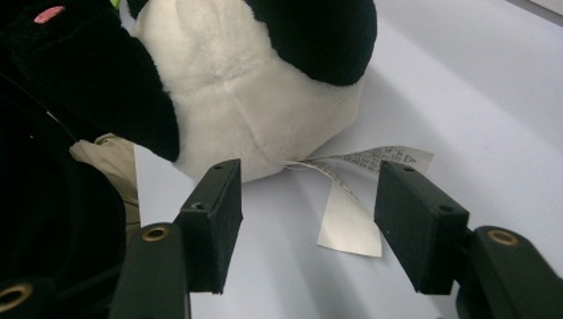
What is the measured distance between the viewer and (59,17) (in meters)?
0.114

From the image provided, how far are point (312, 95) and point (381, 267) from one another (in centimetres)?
9.2

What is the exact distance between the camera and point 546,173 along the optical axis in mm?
150

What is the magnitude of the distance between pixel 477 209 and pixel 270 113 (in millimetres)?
117

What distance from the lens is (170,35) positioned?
0.132 meters

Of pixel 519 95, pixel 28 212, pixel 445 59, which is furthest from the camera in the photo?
pixel 28 212

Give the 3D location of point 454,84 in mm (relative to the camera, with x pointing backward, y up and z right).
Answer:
(-198, 52, 120)

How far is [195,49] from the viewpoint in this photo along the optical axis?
0.129m

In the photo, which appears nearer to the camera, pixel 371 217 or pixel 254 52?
pixel 254 52

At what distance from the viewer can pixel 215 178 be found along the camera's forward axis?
0.089 metres

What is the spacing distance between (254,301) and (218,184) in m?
0.090

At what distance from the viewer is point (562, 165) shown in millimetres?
150

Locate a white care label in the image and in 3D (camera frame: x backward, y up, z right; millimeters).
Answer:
[351,219], at (-160, -34, 39)

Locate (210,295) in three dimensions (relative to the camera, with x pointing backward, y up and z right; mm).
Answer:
(-154, -73, -38)

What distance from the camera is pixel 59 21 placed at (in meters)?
0.114

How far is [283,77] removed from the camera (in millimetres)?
132

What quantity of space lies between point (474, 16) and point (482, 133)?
0.122m

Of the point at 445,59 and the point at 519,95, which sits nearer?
the point at 519,95
